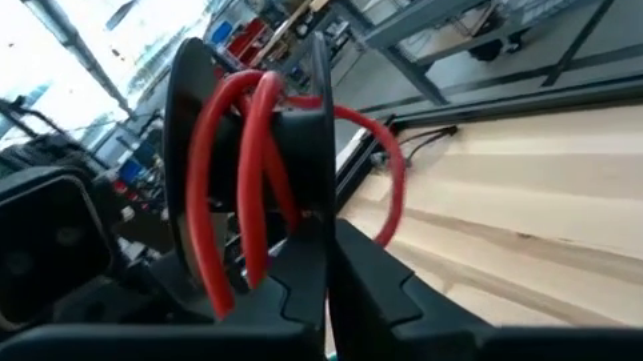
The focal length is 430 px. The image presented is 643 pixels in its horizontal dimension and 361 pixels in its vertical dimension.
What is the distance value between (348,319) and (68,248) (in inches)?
4.77

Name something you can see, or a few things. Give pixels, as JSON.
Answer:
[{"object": "thin red wire", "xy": [248, 167]}]

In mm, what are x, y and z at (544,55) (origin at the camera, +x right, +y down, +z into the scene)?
(1047, -592, 2083)

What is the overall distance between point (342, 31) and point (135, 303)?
5.101m

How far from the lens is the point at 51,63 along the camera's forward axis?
3899mm

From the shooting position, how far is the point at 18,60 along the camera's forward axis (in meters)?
3.671

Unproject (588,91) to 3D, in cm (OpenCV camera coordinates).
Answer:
(24.3, -8.2, 40.8)

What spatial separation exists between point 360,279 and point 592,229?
0.319 metres

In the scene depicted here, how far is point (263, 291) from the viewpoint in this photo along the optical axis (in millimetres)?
68

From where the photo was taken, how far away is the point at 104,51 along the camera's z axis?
4.362m

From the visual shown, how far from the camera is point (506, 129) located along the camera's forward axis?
500 mm

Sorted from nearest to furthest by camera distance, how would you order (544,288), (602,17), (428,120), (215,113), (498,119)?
(215,113) < (544,288) < (498,119) < (428,120) < (602,17)

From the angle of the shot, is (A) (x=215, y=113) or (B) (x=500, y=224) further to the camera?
(B) (x=500, y=224)

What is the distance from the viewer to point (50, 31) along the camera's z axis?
10.307 feet

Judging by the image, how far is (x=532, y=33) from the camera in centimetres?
232.9

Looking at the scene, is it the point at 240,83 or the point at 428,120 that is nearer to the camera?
the point at 240,83

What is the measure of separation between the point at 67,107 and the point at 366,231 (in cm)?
449.5

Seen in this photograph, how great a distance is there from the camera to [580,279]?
0.311 meters
